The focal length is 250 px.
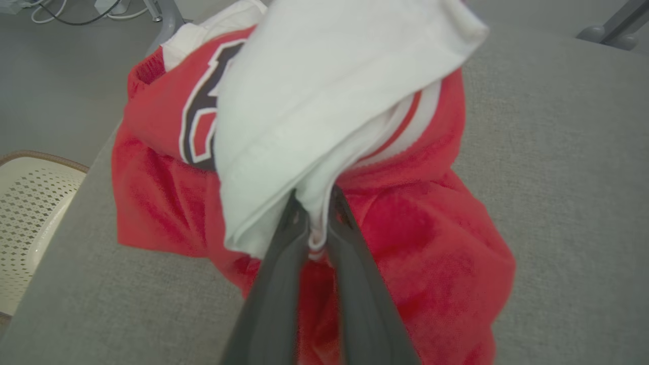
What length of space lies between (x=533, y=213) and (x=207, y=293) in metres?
0.205

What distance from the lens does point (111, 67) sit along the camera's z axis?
0.729 metres

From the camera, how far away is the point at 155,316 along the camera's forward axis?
0.139 m

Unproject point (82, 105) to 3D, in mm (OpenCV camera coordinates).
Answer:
(-685, -198, 672)

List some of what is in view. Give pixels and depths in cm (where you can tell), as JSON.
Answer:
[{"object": "bench", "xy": [557, 151], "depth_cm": 17.3}, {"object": "garment", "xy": [421, 253]}]

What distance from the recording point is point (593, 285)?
0.135 meters

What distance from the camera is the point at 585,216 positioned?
0.152 m

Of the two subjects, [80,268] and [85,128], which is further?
[85,128]

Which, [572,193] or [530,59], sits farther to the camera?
[530,59]

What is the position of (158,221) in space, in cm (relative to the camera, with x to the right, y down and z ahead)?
(-8.2, 2.3, 12.1)

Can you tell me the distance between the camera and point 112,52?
2.478 feet

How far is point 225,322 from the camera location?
136mm

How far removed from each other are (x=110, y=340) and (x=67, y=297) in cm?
4.4

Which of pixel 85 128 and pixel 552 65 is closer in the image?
pixel 552 65

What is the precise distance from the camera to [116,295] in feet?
0.475

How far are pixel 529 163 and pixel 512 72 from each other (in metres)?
0.095

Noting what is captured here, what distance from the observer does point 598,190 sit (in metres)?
0.160

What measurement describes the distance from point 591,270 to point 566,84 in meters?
0.160
